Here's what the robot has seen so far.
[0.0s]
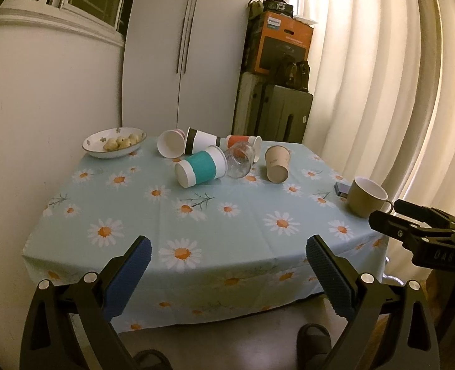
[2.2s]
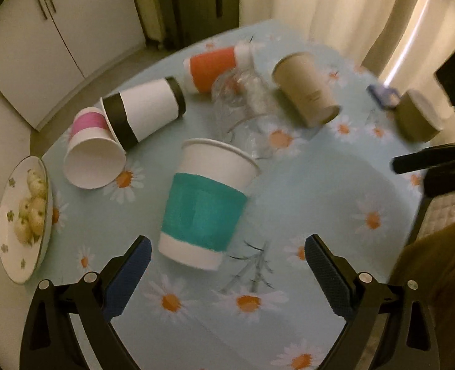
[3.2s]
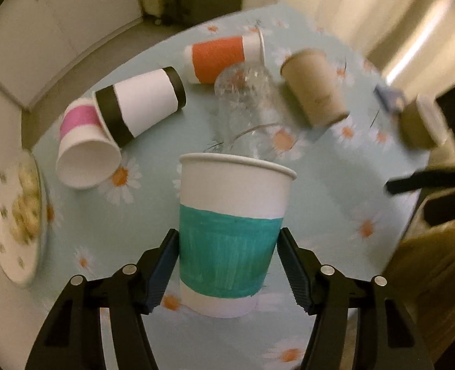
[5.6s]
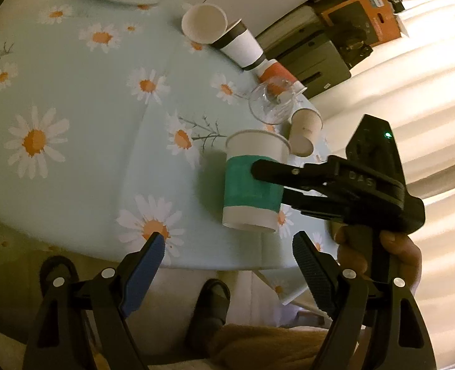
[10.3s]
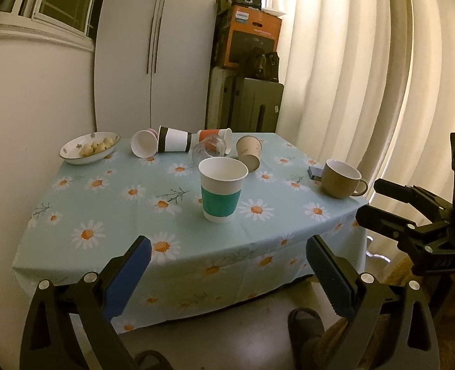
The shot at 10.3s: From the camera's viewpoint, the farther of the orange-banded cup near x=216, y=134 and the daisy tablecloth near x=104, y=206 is the orange-banded cup.
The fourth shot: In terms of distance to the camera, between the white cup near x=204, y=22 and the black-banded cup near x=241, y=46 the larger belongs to the black-banded cup.
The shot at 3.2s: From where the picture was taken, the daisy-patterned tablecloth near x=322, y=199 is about 20.3 cm away.
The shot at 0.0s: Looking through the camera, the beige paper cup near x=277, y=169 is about 43.9 cm away.
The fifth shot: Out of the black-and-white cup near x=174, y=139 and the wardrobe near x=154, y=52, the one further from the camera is the wardrobe.
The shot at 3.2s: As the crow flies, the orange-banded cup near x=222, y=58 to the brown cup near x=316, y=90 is 11.0 cm.
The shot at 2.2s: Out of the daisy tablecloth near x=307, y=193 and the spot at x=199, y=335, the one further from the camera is the daisy tablecloth near x=307, y=193.
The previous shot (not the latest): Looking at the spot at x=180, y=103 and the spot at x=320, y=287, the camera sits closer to the spot at x=320, y=287.
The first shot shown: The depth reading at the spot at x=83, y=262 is 20.3 cm.
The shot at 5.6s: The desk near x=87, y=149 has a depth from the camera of 12.9 cm.
